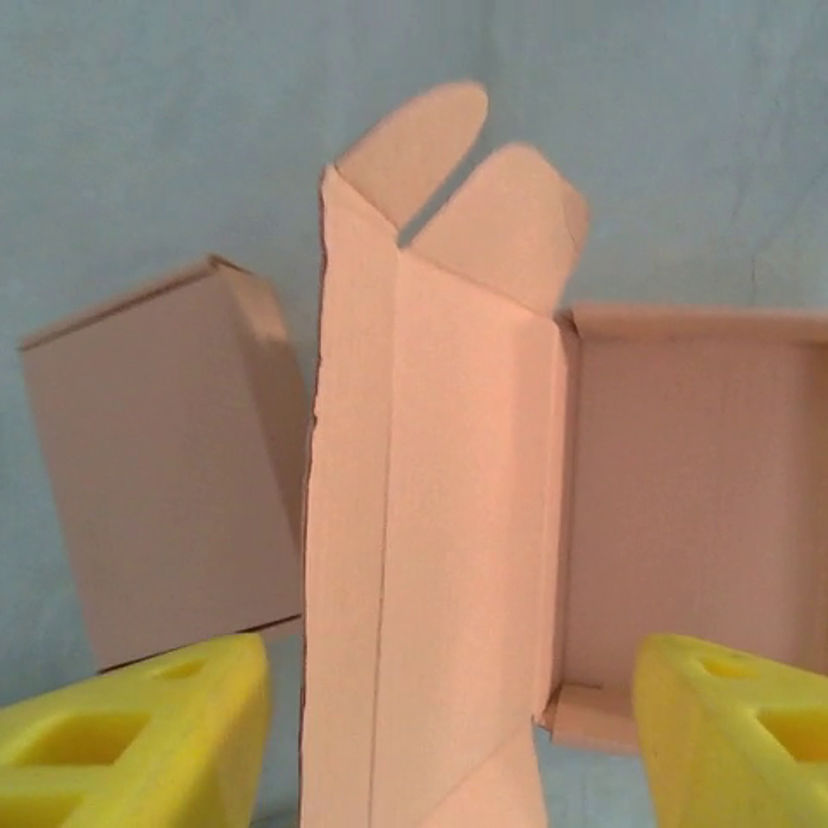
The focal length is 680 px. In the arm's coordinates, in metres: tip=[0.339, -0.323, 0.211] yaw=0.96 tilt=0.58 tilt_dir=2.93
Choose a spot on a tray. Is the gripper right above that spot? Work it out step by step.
Tray: at (696, 499)
Where the gripper would land: (554, 543)
Error right in the picture: about 0.052 m
Error up in the picture: about 0.015 m
Picture right, in the arm's axes = (cos(yaw), sin(yaw)) = (cos(0.96), sin(0.96)) = (0.574, 0.819)
Picture up, in the arm's axes = (-sin(yaw), cos(yaw)) = (-0.819, 0.574)
Move = error right * picture right + error up * picture up = 0.052 * (0.574, 0.819) + 0.015 * (-0.819, 0.574) = (0.018, 0.051) m
Target = tip + move = (0.339, -0.323) + (0.018, 0.051) = (0.357, -0.272) m
Length of the move = sqrt(0.018^2 + 0.051^2) = 0.054 m
Lined up (within 0.02 m)? 0.054 >= 0.02, so no
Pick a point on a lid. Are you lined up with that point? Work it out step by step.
Lid: at (421, 554)
Where the gripper would land: (554, 543)
Error right in the picture: about -0.025 m
Error up in the picture: about 0.007 m
Picture right, in the arm's axes = (cos(yaw), sin(yaw)) = (cos(0.96), sin(0.96)) = (0.574, 0.819)
Picture up, in the arm's axes = (-sin(yaw), cos(yaw)) = (-0.819, 0.574)
Move = error right * picture right + error up * picture up = -0.025 * (0.574, 0.819) + 0.007 * (-0.819, 0.574) = (-0.020, -0.016) m
Target = tip + move = (0.339, -0.323) + (-0.020, -0.016) = (0.319, -0.339) m
Length of the move = sqrt((-0.020)^2 + (-0.016)^2) = 0.026 m
Lined up (within 0.02 m)? 0.026 >= 0.02, so no
